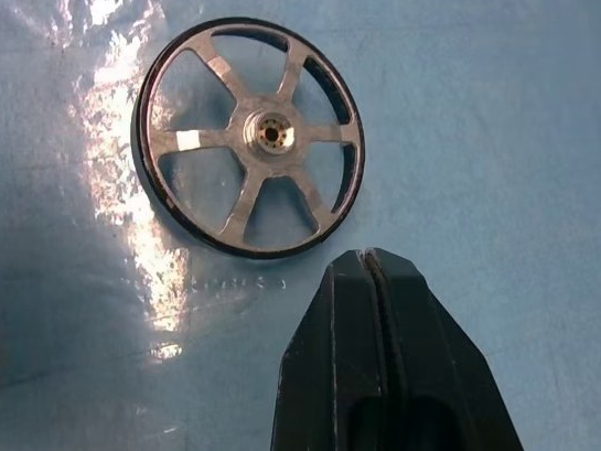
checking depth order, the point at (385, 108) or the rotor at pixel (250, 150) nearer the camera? The rotor at pixel (250, 150)
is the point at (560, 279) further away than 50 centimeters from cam No
